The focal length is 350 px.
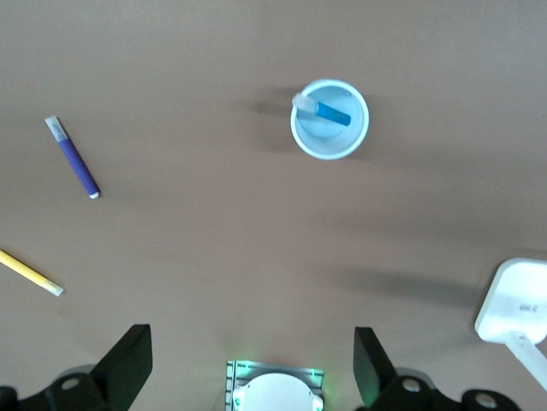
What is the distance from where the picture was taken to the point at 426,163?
0.505 metres

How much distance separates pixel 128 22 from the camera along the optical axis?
0.462 metres

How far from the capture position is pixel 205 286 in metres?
0.617

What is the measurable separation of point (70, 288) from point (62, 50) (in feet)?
1.346

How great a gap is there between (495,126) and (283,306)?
43.9 cm

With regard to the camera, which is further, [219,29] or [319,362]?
[319,362]

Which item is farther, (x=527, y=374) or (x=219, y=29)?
(x=527, y=374)

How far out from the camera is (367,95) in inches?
18.70

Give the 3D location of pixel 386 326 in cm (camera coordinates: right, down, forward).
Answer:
(20.7, 22.2, 62.4)

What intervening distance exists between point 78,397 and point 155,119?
18.19 inches

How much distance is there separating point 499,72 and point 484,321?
0.403 metres

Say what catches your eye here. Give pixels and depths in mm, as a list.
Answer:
- blue cup [341, 141]: 448 mm
- blue marker [328, 111]: 426 mm

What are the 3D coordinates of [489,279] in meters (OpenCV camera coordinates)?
(0.365, 0.124, 0.572)

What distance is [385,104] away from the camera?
478mm

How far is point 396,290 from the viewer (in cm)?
59.3

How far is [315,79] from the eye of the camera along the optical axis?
0.472 metres

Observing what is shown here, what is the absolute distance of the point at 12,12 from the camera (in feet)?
1.535
